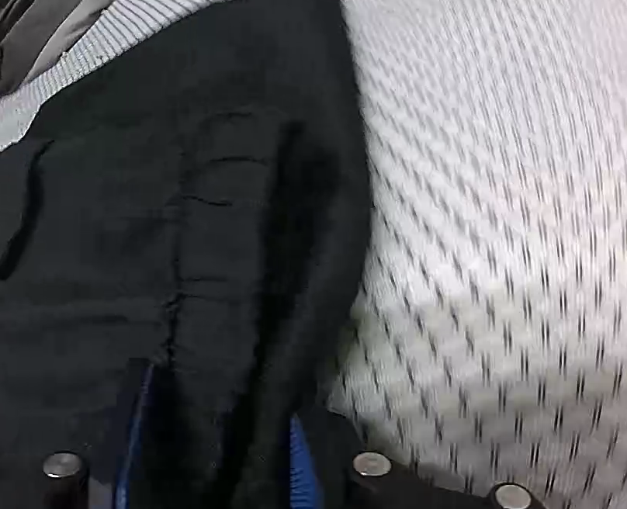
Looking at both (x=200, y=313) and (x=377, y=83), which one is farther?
(x=377, y=83)

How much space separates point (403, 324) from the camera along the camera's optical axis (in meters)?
0.140

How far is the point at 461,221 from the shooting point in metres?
0.150

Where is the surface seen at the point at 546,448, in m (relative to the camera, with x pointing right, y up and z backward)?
(0.063, -0.049, -0.107)

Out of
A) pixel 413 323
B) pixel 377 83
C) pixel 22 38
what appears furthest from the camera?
pixel 22 38

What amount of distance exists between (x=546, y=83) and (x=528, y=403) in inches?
4.69

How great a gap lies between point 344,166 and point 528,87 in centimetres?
8.2

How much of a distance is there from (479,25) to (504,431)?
171 millimetres

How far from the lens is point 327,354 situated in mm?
142

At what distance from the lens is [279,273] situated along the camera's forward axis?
0.149 metres

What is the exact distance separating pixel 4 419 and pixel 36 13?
54.0 cm

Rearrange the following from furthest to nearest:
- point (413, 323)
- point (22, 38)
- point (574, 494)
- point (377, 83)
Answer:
point (22, 38), point (377, 83), point (413, 323), point (574, 494)

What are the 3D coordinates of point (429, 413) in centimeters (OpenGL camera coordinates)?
(3.3, -4.3, -12.4)

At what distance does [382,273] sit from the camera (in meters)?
0.153

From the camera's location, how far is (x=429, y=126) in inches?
6.94

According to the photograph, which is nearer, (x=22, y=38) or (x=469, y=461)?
(x=469, y=461)

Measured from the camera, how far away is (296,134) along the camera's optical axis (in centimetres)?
18.0

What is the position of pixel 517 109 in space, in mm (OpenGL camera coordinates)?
(80, 53, -163)

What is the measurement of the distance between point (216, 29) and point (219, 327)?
0.175 m

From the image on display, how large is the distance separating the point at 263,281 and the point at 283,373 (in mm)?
29

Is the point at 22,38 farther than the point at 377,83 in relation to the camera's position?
Yes

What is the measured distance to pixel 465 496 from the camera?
0.077 meters

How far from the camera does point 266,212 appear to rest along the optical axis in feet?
0.508
